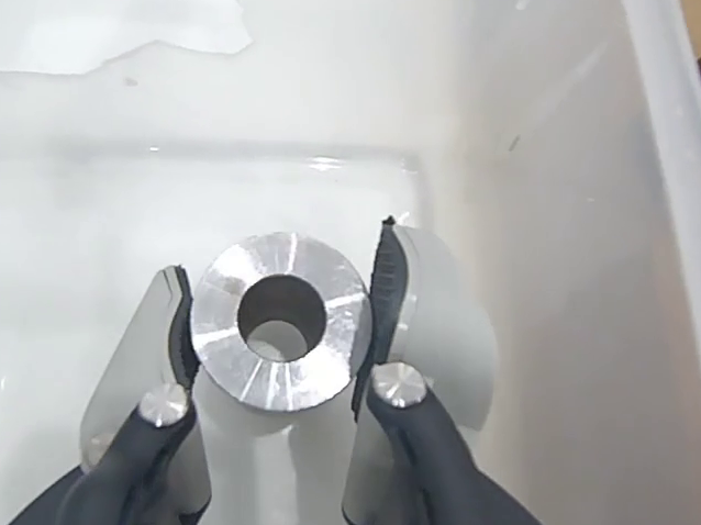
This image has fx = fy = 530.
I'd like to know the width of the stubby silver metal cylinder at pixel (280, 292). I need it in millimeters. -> 37 millimeters
